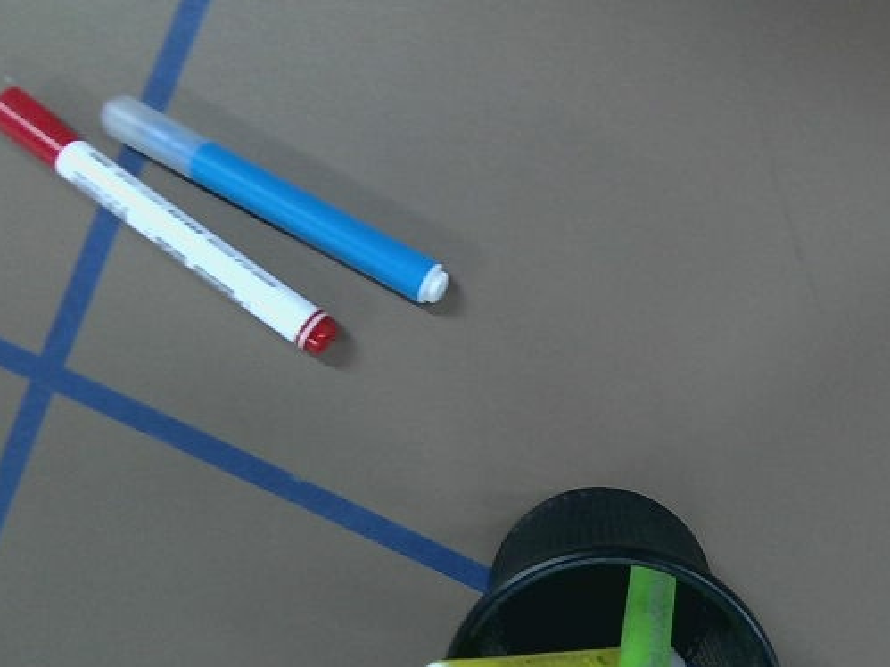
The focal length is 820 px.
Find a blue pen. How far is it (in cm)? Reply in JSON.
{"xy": [398, 266], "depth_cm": 28.6}
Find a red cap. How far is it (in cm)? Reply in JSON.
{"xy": [18, 115], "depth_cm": 28.7}
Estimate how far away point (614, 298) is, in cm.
29.6
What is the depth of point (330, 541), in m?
0.309
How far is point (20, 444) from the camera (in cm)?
31.2
